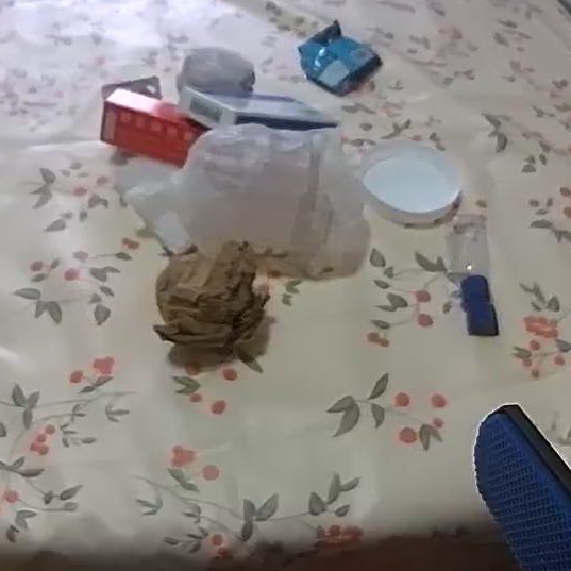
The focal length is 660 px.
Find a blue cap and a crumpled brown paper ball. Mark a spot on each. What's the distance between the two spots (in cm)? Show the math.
Blue cap: pixel (474, 286), depth ≈ 45.4 cm
Crumpled brown paper ball: pixel (213, 304), depth ≈ 41.0 cm
Difference in the image plane ≈ 19.3 cm
Depth difference = 45.4 − 41.0 = 4.4 cm
Straight-line distance = √(difference in the image plane² + depth difference²) = √(19.3² + 4.4²) = 19.8 cm
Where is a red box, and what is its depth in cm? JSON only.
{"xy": [149, 126], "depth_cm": 53.6}
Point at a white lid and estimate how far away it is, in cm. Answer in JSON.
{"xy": [412, 181], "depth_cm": 54.5}
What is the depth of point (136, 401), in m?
0.417
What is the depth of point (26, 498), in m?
0.376
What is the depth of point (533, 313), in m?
0.448
